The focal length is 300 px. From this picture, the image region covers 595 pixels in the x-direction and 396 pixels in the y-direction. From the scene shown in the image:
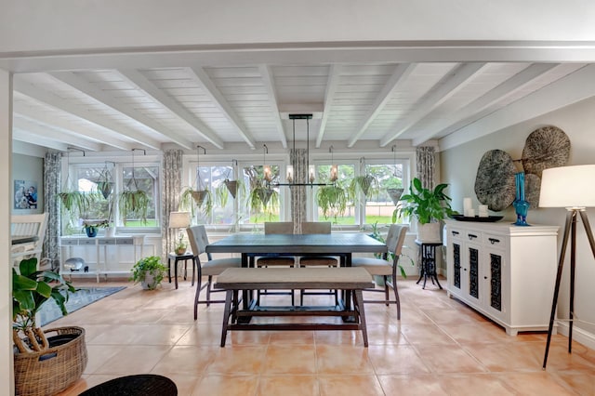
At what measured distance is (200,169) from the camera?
219 inches

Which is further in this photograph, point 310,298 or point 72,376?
point 310,298

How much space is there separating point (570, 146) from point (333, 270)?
2463 millimetres

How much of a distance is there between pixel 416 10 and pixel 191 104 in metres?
2.52

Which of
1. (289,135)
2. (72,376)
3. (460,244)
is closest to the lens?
(72,376)

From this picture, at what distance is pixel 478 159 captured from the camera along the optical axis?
13.7ft

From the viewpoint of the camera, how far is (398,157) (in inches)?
217

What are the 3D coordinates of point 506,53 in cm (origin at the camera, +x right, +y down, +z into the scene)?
(115, -80, 165)

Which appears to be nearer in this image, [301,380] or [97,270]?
[301,380]

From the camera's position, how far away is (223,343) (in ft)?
8.86

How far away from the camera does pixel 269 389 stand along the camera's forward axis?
6.85 ft

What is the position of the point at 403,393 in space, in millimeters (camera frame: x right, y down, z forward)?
(720, 1323, 2033)

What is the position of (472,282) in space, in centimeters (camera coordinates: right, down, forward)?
(205, 98, 352)

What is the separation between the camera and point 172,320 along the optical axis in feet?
11.0

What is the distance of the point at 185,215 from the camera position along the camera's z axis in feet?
16.0

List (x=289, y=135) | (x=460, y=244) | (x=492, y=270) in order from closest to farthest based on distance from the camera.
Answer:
(x=492, y=270) < (x=460, y=244) < (x=289, y=135)

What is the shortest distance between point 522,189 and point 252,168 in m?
3.99

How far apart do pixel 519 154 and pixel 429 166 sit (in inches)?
74.3

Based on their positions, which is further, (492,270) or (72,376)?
(492,270)

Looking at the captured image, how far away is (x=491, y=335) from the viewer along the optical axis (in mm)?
2904

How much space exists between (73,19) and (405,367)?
3.14 metres

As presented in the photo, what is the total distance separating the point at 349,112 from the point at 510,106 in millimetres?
1816

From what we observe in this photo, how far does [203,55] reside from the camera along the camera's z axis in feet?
5.40
